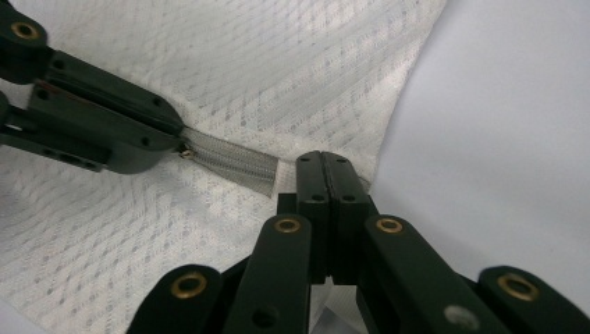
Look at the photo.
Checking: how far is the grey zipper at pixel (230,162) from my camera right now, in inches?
4.9 in
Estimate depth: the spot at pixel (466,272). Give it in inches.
4.0 in
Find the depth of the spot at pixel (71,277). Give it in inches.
4.6 in
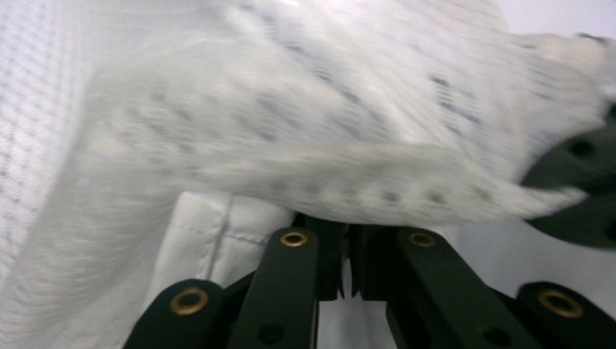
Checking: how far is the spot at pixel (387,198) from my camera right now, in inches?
3.1 in
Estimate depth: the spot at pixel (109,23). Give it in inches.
7.4 in
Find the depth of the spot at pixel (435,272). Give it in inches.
2.4 in
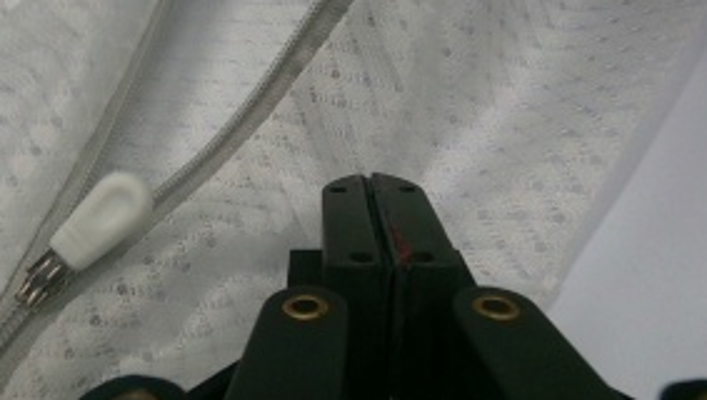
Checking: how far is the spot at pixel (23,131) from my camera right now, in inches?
4.8 in
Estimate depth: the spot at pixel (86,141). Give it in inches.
5.0 in
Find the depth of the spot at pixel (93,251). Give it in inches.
4.2 in
